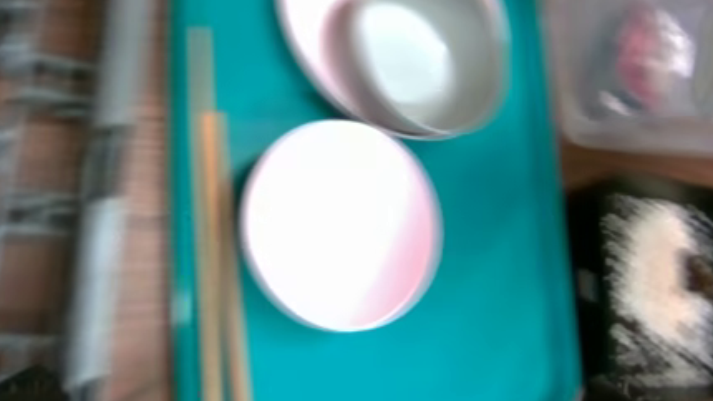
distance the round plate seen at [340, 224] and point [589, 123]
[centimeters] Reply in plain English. Looks like 28.4 cm.
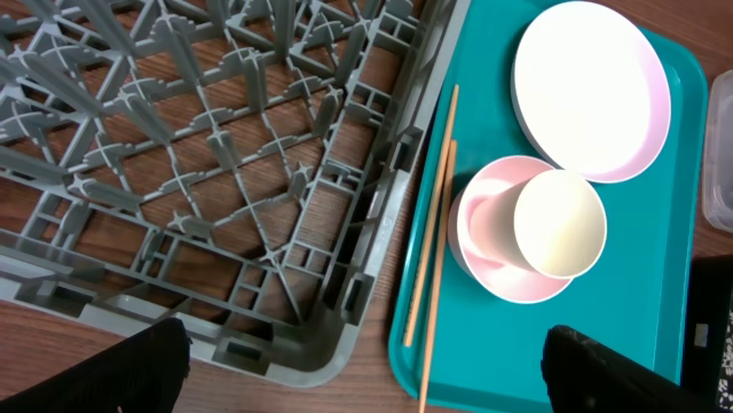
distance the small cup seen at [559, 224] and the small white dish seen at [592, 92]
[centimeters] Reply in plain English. Looks like 20.0 cm.
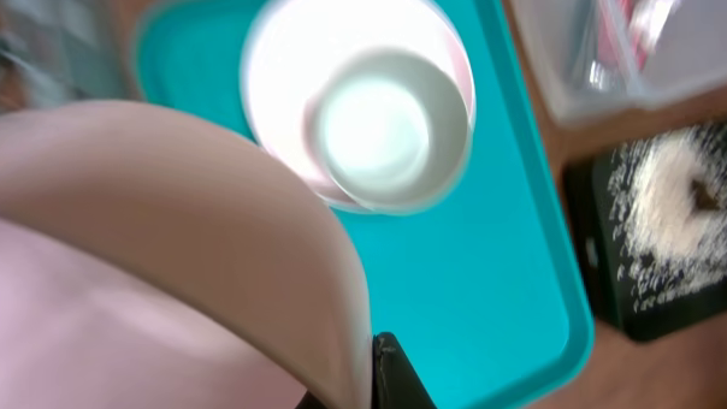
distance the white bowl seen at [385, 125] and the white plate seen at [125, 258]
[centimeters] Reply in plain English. Looks like 29.1 cm.
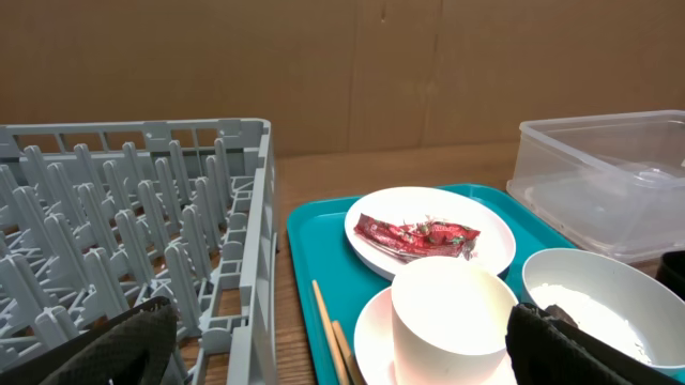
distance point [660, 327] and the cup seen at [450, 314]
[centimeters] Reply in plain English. Looks like 20.5 cm.
